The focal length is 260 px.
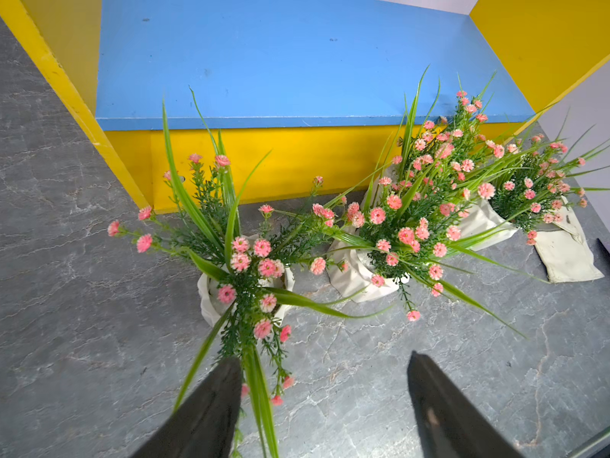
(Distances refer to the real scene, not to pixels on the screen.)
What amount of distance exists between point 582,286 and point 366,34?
53.2 cm

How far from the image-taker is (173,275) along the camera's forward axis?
0.984 ft

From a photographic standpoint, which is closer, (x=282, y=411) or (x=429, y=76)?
(x=282, y=411)

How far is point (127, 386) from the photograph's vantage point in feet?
0.837

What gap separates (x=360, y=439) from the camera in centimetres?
27.3

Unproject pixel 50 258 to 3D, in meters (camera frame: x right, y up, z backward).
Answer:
(-0.263, -0.028, -0.283)

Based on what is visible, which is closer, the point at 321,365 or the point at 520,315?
the point at 321,365

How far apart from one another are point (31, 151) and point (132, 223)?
144 millimetres

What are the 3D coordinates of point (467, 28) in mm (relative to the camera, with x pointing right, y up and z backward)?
(251, 289, -377)

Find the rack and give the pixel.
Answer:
(268, 166)

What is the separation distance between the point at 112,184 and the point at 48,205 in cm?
6.2

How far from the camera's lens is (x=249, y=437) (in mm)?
257

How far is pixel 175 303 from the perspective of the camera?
0.950 ft

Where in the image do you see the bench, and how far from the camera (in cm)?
(50, 277), 27.7 cm

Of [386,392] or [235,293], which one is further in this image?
[386,392]

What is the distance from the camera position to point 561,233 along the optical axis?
448 millimetres

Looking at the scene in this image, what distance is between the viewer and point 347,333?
31.2 cm

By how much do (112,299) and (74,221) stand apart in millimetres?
97

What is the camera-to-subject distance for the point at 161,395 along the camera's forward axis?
257mm
